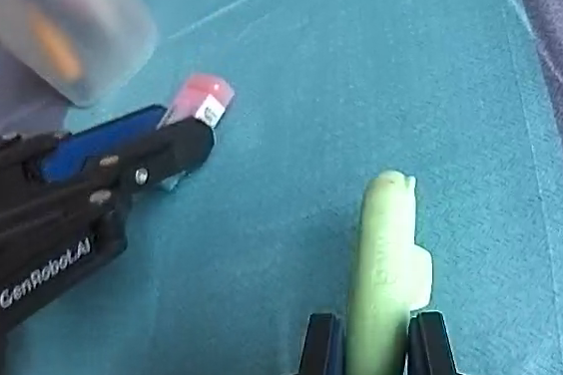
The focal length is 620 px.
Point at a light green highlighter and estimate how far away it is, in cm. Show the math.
Position in the image: (391, 280)
Endpoints: (349, 304), (412, 312)
Size in the image = sqrt((412 - 349)^2 + (312 - 304)^2) = 64 px
Real size: about 1.3 cm
Depth = focal length * real size / size in the image = 620 * 1.3 / 64 = 12.6 cm
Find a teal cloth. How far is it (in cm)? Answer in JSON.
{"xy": [358, 10], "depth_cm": 24.9}
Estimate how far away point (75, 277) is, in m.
0.157
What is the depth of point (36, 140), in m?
0.213
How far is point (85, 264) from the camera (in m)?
0.160
